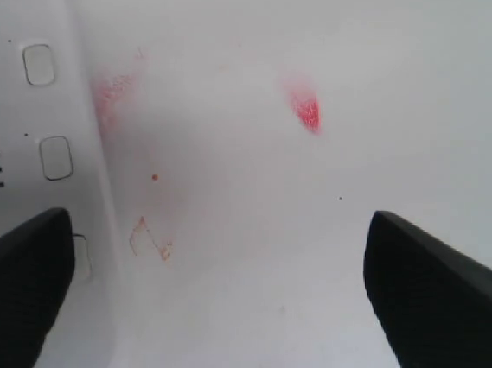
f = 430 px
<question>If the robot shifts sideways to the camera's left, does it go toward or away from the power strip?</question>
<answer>toward</answer>
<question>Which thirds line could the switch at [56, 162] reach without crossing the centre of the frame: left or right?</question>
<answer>left</answer>
